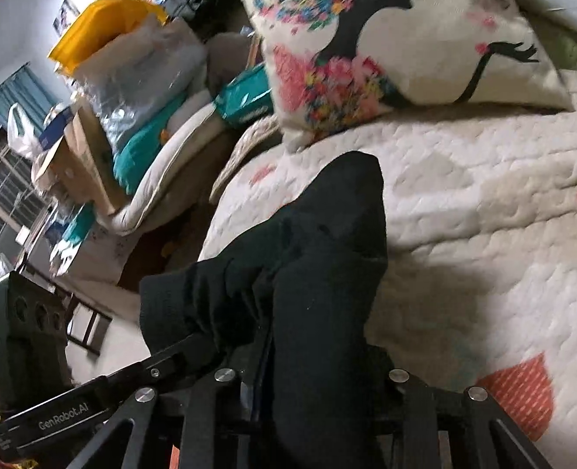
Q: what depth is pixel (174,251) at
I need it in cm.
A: 119.8 centimetres
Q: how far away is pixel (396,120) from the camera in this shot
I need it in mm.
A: 269 millimetres
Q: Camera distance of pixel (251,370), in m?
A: 0.081 metres
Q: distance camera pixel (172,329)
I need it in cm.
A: 15.1 centimetres
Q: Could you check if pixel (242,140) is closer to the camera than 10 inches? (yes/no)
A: No
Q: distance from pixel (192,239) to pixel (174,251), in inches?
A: 4.4 inches
